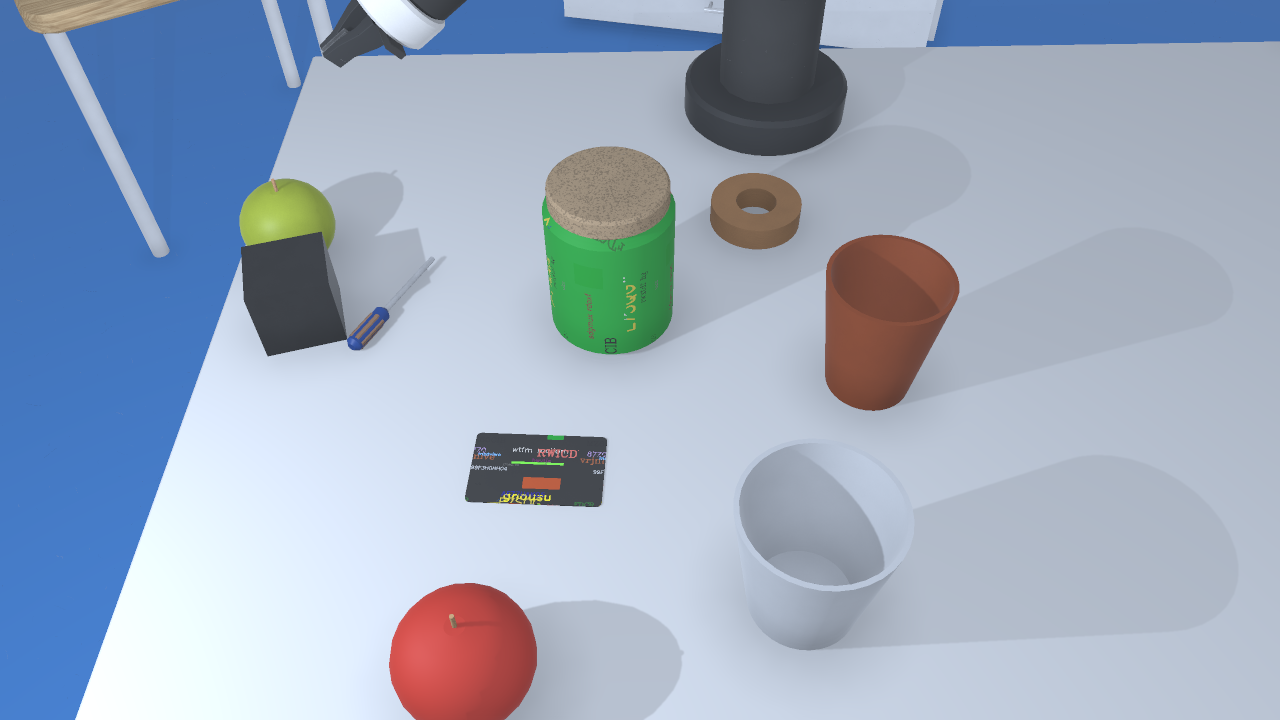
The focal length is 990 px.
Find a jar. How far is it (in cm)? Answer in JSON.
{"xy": [610, 248], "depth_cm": 62.2}
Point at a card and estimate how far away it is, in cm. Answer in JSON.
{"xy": [537, 470], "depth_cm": 63.5}
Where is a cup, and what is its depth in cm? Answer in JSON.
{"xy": [886, 292], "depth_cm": 66.7}
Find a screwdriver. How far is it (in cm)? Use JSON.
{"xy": [381, 314], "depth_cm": 71.4}
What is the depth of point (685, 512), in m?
0.61
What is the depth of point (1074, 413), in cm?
66.5
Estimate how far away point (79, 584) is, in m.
1.32
